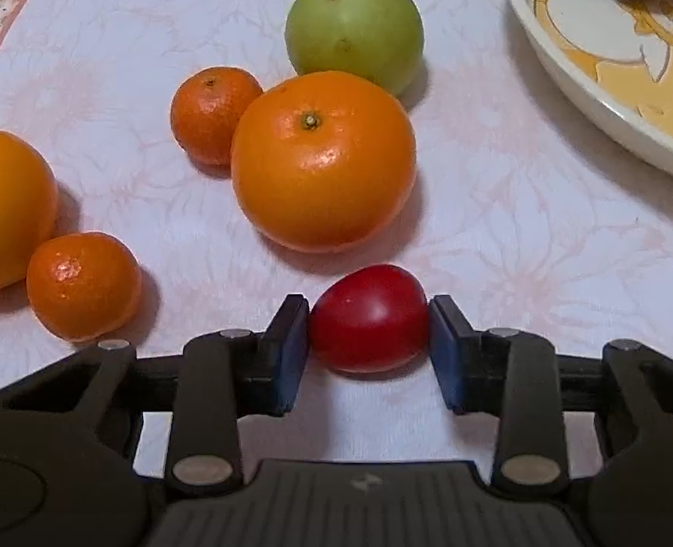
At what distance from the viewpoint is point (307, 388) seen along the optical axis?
0.554 feet

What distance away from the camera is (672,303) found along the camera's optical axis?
0.17 metres

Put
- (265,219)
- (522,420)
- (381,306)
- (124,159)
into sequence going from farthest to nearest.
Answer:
1. (124,159)
2. (265,219)
3. (381,306)
4. (522,420)

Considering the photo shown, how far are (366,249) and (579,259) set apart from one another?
7.4 cm

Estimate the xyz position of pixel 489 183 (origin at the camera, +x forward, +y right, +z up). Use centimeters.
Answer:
(19.4, 5.5, 3.1)

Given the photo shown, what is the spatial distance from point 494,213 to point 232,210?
0.09 metres

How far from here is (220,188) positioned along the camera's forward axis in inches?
7.88

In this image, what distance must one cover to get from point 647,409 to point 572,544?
0.03 meters

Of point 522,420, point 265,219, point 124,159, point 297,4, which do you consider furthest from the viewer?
point 124,159

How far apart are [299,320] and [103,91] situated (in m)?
0.16

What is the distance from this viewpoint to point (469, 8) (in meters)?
0.23

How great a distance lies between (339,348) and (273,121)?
0.225ft

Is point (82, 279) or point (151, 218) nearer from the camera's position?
point (82, 279)

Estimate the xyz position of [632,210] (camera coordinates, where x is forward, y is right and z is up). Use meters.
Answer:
(0.186, 0.109, 0.020)

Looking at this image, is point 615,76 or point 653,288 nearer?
point 653,288

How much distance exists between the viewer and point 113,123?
216mm

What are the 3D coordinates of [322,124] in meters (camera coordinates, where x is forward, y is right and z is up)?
(0.156, -0.004, 0.042)

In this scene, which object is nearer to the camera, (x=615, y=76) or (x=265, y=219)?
(x=265, y=219)

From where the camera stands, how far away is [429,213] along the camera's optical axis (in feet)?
0.63

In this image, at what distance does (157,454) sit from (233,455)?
9.5 centimetres

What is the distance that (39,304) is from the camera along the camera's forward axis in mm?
156

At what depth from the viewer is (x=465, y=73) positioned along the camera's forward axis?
21.7 cm

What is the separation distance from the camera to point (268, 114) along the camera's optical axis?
0.16 metres
